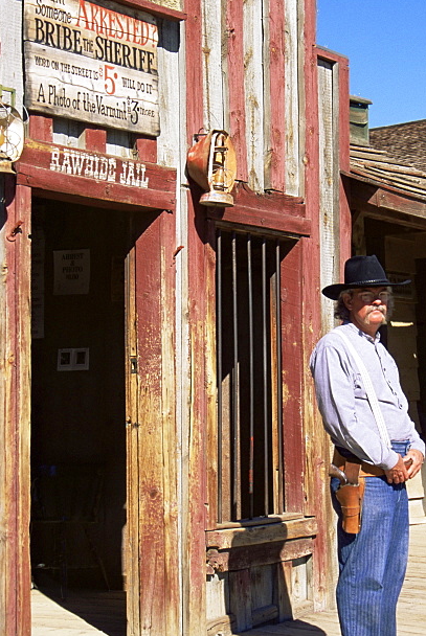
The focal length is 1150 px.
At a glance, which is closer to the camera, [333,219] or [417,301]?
[333,219]

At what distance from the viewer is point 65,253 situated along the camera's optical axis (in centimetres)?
842

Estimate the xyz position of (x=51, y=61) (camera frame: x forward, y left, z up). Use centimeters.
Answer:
(548, 77, 123)

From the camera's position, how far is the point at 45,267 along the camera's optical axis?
8.53 m

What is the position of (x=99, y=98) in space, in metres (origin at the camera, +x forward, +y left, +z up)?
(5.76, 0.57, 1.11)

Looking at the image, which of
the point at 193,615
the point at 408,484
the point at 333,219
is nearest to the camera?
the point at 193,615

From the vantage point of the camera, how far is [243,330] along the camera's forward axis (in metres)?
7.42

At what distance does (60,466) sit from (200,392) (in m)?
2.27

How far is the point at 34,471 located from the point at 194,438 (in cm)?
256

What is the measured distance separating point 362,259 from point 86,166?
4.72 feet

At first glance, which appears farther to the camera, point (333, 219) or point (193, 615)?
point (333, 219)

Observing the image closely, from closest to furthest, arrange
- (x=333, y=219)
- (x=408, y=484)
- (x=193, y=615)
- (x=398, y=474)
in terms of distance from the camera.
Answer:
(x=398, y=474) → (x=193, y=615) → (x=333, y=219) → (x=408, y=484)

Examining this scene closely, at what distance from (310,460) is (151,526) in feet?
4.70

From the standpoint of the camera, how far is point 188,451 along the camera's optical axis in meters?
6.24

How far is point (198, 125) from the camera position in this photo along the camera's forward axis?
639cm

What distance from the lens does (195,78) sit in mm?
6387

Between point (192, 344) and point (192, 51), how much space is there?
1.65 metres

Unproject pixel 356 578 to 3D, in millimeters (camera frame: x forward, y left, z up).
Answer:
(5287, -656, -1191)

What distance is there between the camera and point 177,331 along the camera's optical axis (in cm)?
624

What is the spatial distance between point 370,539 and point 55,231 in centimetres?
405

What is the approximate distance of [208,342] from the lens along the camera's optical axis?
645cm

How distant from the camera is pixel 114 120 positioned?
5.86 meters

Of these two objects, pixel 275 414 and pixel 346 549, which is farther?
pixel 275 414
